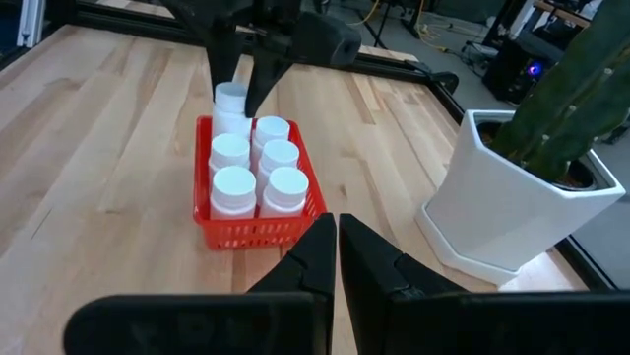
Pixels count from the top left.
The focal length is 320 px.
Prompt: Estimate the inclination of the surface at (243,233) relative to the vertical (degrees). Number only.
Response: 11

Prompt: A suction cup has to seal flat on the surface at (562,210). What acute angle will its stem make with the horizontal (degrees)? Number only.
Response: 5

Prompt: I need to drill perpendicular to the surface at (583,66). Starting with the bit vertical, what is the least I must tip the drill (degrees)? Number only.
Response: 85

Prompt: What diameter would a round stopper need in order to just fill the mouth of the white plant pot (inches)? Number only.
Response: 4.8

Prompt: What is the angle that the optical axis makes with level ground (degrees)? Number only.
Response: 40

